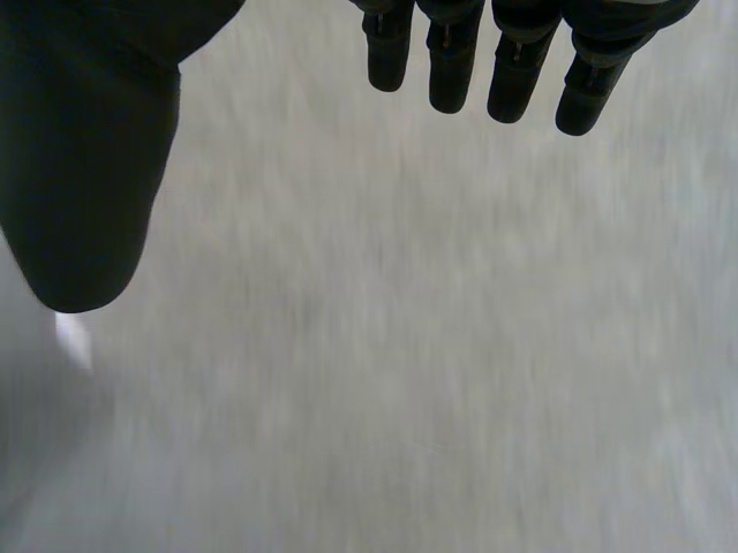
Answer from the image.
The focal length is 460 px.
point column 186, row 336 camera distance: 60.8 cm
point column 697, row 437 camera distance: 75.9 cm
point column 330, row 252 camera distance: 60.8 cm
point column 271, row 227 camera distance: 59.0 cm
point column 396, row 394 camera distance: 66.8 cm
point column 445, row 522 camera distance: 73.1 cm
